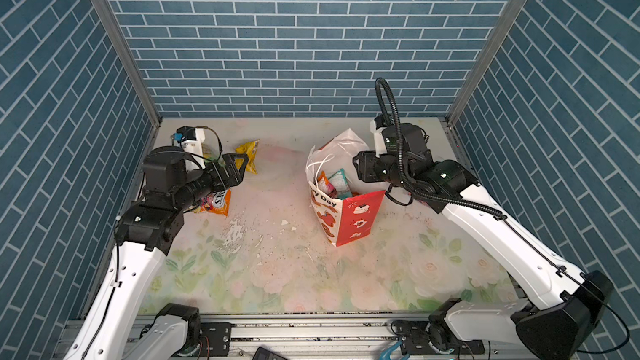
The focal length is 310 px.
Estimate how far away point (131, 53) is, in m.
1.06
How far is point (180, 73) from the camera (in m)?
1.13
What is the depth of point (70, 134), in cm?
80.2
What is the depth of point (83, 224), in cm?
84.1
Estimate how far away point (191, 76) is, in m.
1.14
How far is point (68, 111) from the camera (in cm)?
79.6
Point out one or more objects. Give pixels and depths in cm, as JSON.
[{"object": "teal pink snack packet", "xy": [337, 184], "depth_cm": 96.8}]
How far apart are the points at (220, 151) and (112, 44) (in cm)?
69.0
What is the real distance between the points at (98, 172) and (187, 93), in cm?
43.3
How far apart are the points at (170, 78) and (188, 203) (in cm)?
72.2
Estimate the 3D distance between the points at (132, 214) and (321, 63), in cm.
80.1
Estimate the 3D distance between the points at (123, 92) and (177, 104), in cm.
21.1
